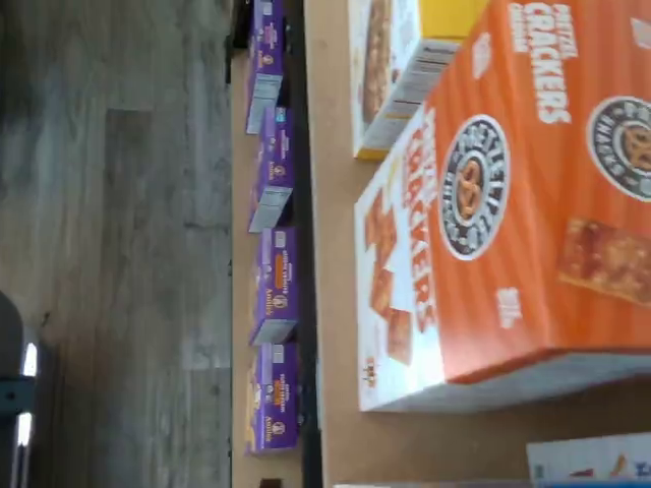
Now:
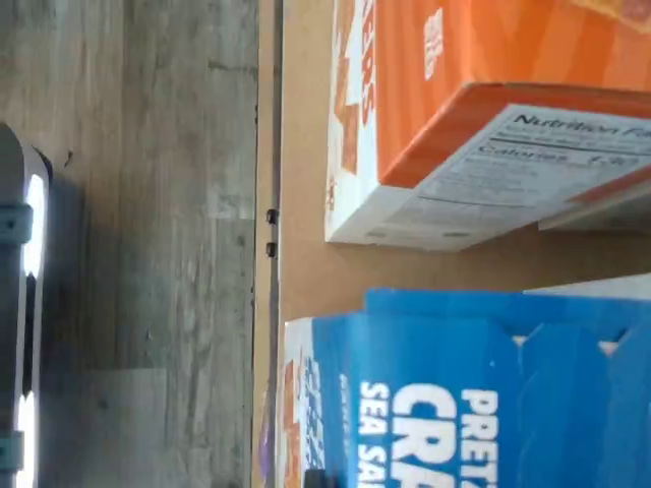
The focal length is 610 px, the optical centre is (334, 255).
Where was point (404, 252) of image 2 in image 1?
[428, 418]
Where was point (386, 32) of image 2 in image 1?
[446, 275]
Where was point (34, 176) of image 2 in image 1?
[29, 346]
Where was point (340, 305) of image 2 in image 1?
[378, 469]
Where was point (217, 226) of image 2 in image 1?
[191, 377]
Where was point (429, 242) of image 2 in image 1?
[454, 411]
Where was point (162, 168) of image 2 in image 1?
[138, 323]
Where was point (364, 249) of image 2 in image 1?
[395, 417]
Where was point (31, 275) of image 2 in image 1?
[21, 444]
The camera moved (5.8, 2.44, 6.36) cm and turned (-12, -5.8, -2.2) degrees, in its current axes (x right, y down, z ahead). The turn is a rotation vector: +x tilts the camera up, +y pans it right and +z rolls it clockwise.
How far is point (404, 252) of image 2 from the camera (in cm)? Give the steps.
In image 1: (428, 418)
Lens distortion: small
With the camera's turn undone = (428, 418) rotated by (12, 5.8, 2.2) degrees = (484, 293)
Disparity in x = 484 − 404 = 80 px
Pixels from centre = 484 − 334 = 150 px
Depth = (focal length × move right − pixels from centre × move ahead) / disparity = (610 × 5.8 − 150 × 6.36) / 80 = (3538 − 954) / 80 = 2584 / 80 = 32.3 cm
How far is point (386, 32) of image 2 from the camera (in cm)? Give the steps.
In image 1: (446, 275)
Lens distortion: small
With the camera's turn undone = (446, 275) rotated by (12, 5.8, 2.2) degrees = (515, 151)
Disparity in x = 515 − 386 = 129 px
Pixels from centre = 515 − 334 = 181 px
Depth = (focal length × move right − pixels from centre × move ahead) / disparity = (610 × 5.8 − 181 × 6.36) / 129 = (3538 − 1151.16) / 129 = 2386.84 / 129 = 18.5 cm
